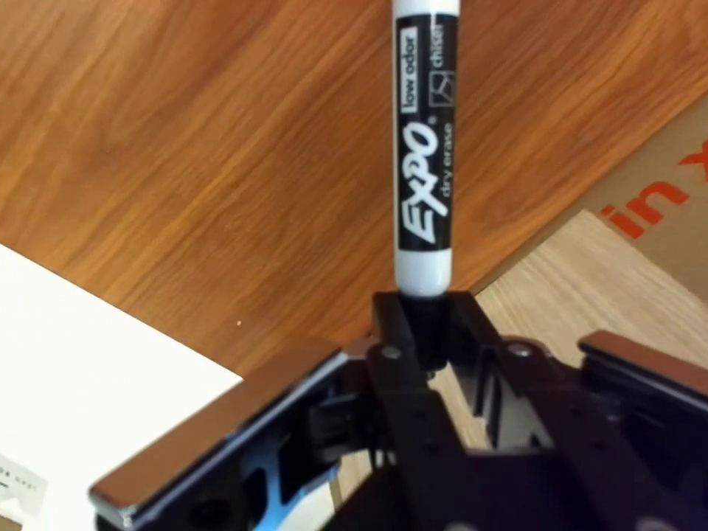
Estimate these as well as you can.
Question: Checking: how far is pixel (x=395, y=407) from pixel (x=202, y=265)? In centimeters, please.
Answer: approximately 21.1 centimeters

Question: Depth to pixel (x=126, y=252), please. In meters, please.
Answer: approximately 0.281 meters

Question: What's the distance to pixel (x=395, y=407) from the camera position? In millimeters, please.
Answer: approximately 104 millimeters

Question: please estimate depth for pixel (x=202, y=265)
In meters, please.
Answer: approximately 0.293 meters

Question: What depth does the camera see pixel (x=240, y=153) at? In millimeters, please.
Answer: approximately 262 millimeters

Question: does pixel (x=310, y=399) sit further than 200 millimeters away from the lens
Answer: no

